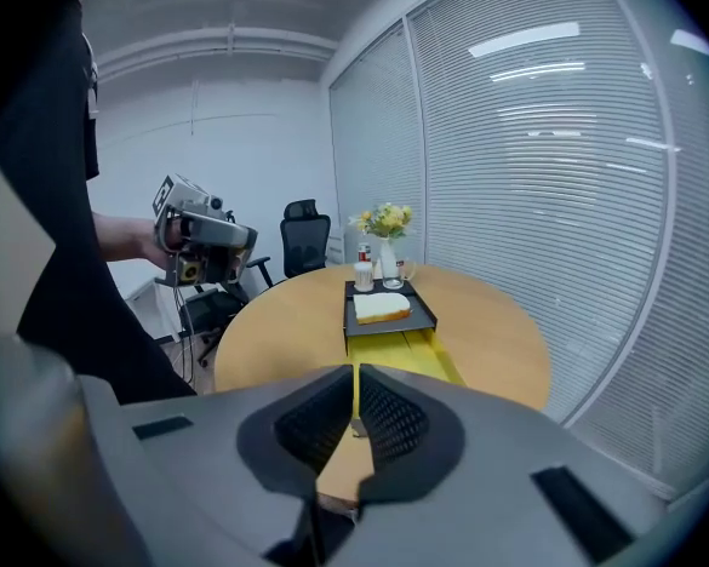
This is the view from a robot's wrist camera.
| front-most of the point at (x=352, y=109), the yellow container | the yellow container |
